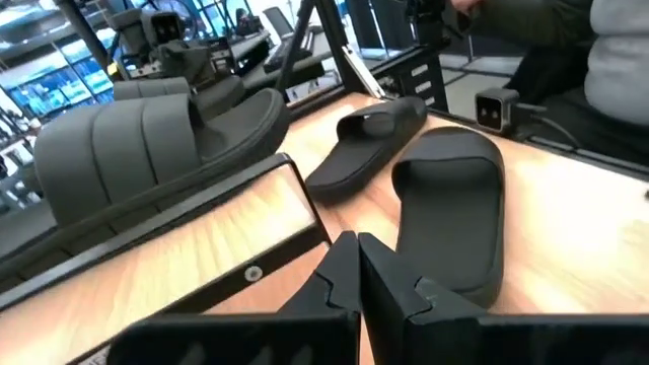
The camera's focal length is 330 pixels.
**depth from camera for point (x=533, y=25)
Measure in centimeters.**
Approximately 72.1 centimeters.

**Can you see whether point (x=340, y=131) or point (x=427, y=239) is farther from the camera?**
Point (x=340, y=131).

**between point (x=277, y=21) and point (x=630, y=136) which is further from camera**
Point (x=277, y=21).

**How much farther than point (x=392, y=201) is point (x=270, y=78) from the camera, in centimeters?**
Approximately 62.4 centimeters.

**Could you tell me how far apart point (x=340, y=131) and point (x=533, y=25) really are, in centimeters?**
Approximately 55.1 centimeters.

